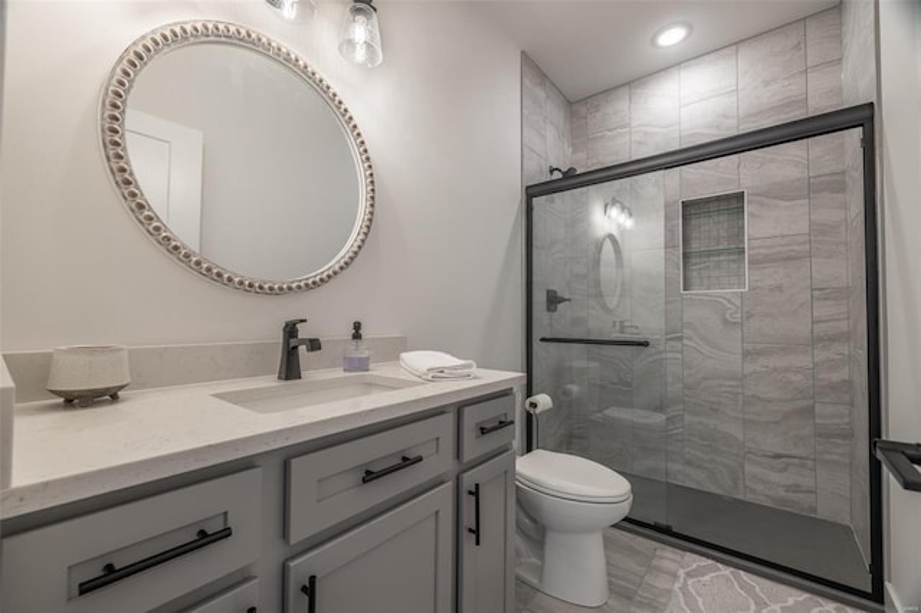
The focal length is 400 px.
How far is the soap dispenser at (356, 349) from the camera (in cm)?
132.5
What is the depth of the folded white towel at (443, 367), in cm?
122.6
